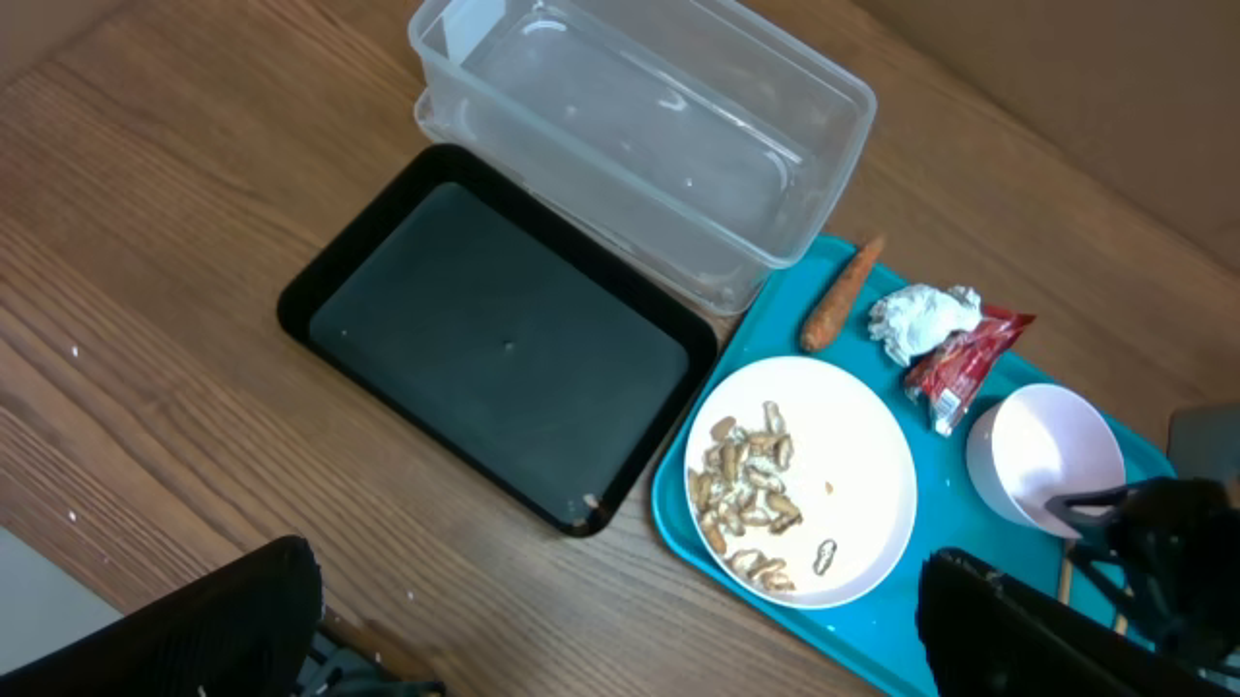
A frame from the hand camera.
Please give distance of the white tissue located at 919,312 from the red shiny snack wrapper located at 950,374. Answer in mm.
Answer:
58
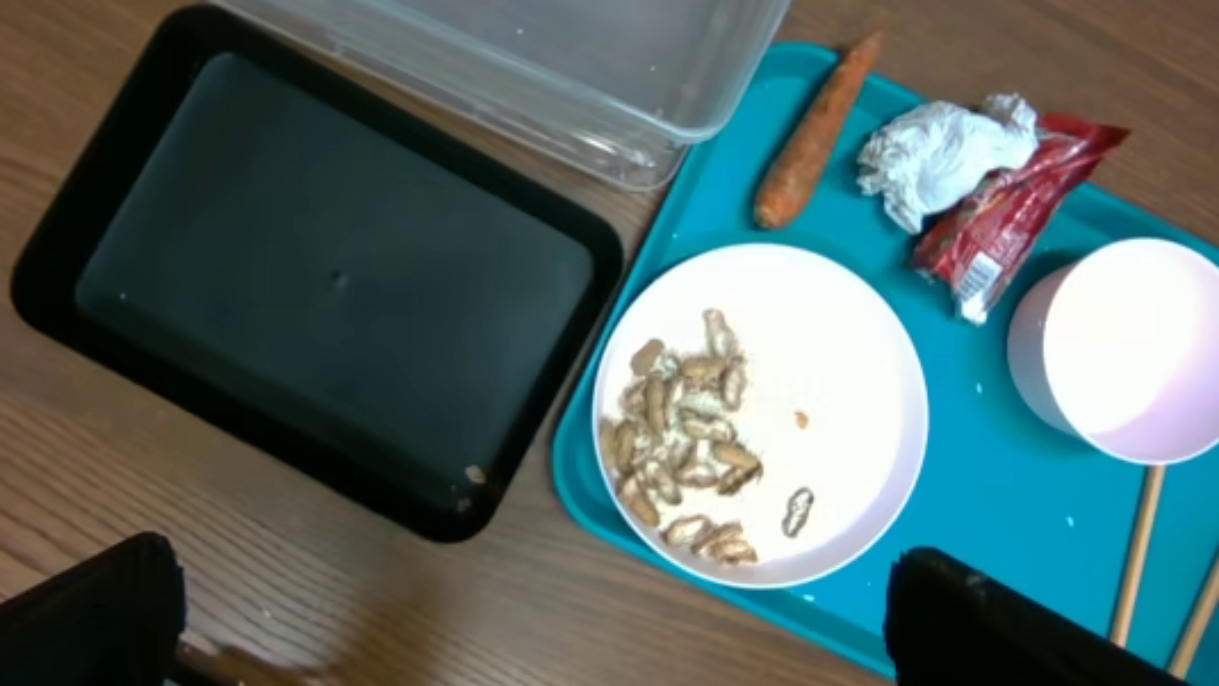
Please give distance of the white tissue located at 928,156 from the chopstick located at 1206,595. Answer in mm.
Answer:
311
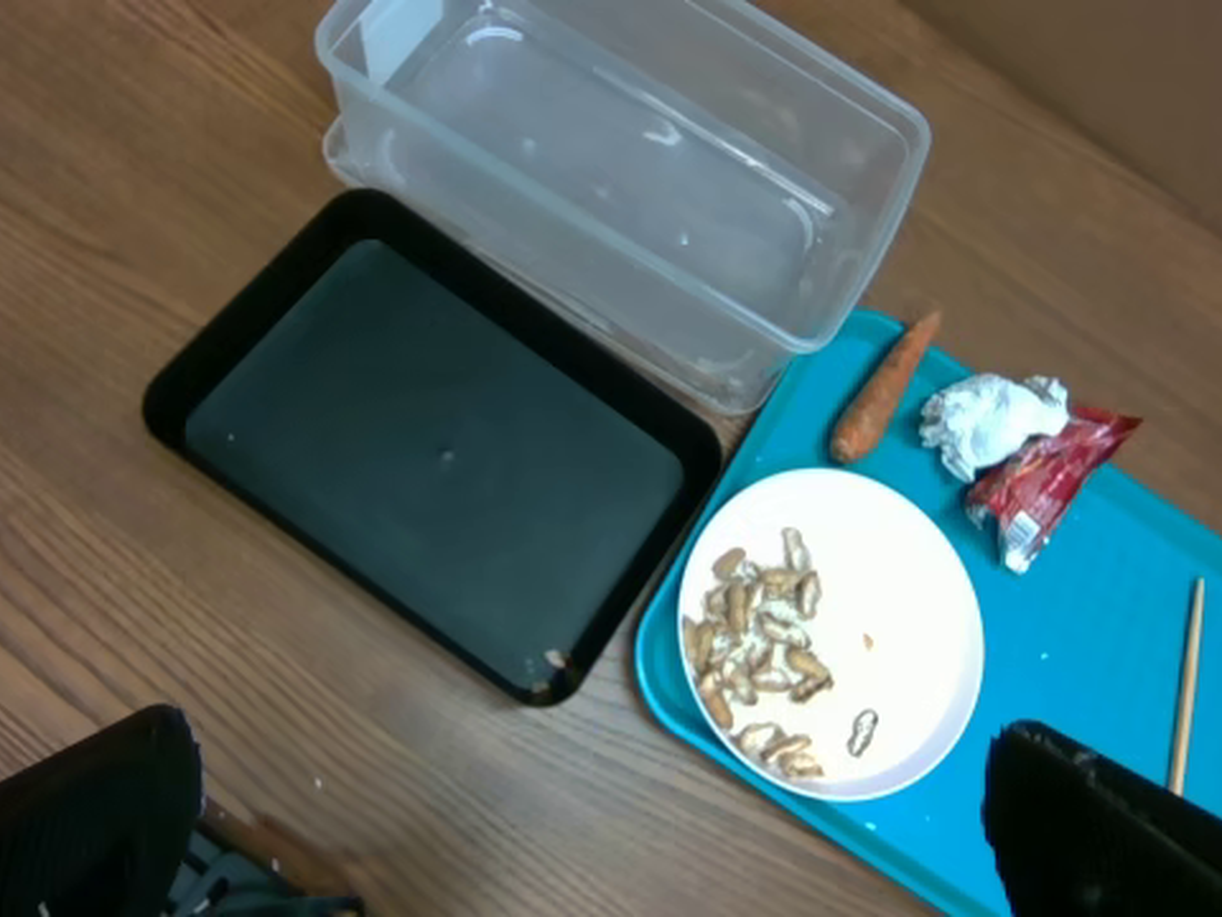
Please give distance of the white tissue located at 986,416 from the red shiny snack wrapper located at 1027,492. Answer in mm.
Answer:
55
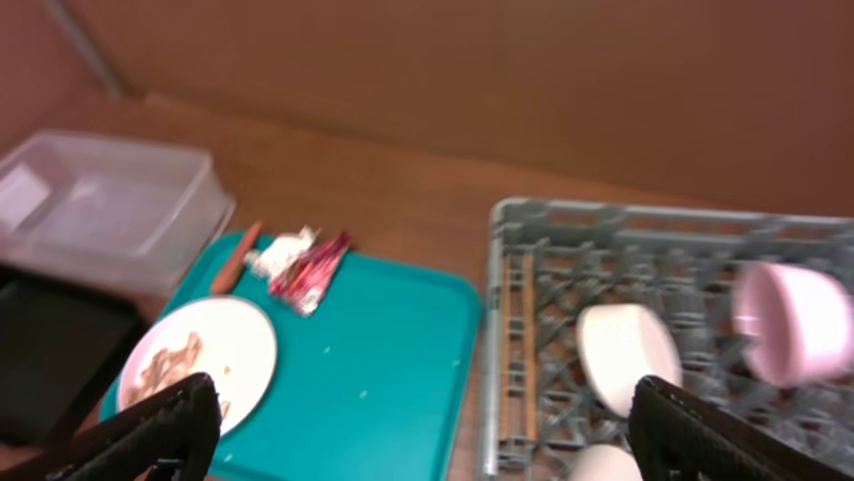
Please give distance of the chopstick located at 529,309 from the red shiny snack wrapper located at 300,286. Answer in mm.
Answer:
301
